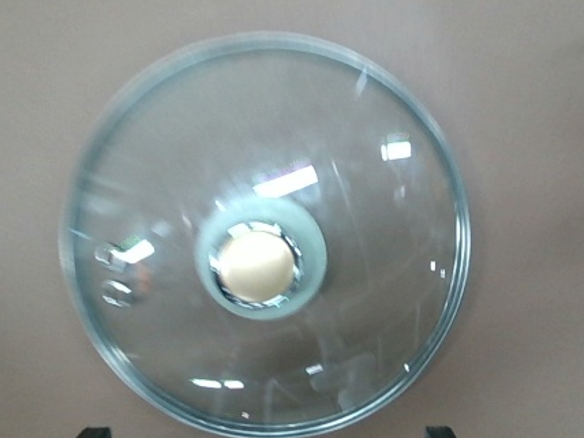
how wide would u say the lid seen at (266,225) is Roughly 24.3 cm
